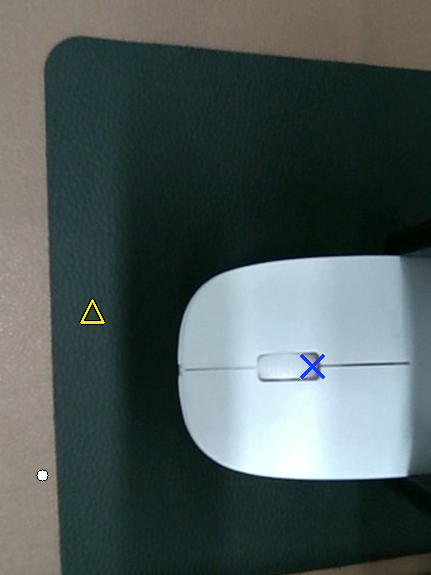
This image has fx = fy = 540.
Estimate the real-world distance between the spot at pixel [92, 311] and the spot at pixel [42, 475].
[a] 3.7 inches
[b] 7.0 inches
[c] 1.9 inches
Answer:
[c]
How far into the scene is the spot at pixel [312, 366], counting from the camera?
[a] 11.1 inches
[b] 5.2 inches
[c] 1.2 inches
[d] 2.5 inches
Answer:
[b]
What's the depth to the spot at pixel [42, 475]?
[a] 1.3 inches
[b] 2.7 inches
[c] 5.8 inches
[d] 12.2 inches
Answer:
[c]
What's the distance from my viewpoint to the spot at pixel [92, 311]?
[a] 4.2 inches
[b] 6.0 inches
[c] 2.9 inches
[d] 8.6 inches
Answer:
[b]
